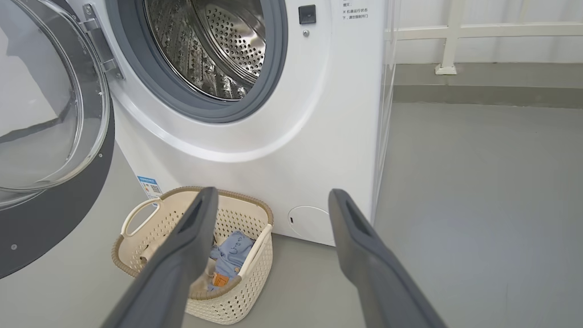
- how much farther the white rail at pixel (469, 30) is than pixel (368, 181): 54.8 cm
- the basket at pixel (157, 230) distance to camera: 59.6 cm
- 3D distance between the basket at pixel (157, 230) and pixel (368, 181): 44.8 cm
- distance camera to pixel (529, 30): 96.9 cm
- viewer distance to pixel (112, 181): 90.3 cm
